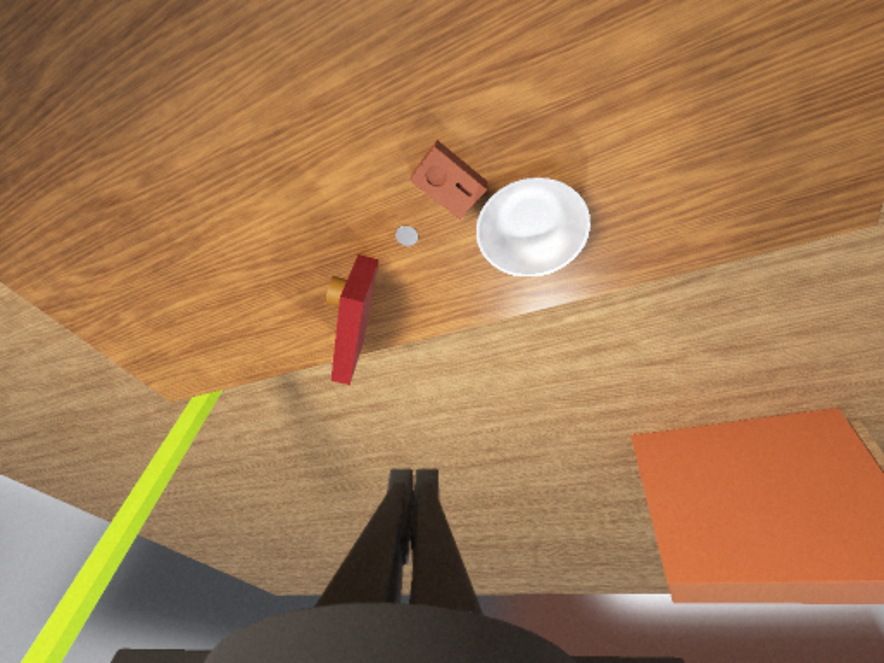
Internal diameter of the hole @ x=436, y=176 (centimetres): 2 cm
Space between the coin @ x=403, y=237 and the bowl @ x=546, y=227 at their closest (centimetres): 7 cm
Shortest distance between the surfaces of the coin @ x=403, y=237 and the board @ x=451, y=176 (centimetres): 5 cm
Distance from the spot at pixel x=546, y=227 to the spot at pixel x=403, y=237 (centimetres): 16 cm
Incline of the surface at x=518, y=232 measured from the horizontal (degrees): 1°
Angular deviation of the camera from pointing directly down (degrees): 45°
